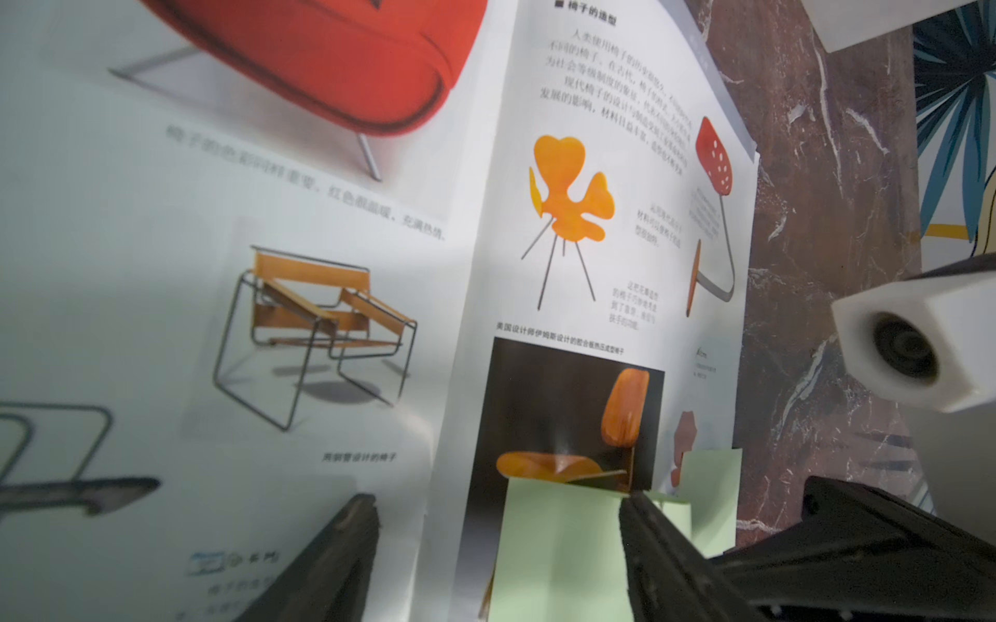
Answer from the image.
How big is the sideways gap from the hand to the pale green sticky note at column 710, row 469, and which way?
It's 11.2 cm right.
What's the sideways correction so the jaws line up with the booklet?
Something like 3.4 cm left.
Relative to the claw's center line in the wrist camera, how far up or down is the booklet?
Approximately 6.1 cm up.
How far in front of the tool tip does the booklet sit along the approach axis, ignoring sideways offset?
3.4 cm or so.
What's the forward offset of the pale green sticky note at column 710, row 469 from the fingertips along the tool axis?
It's 6.5 cm.
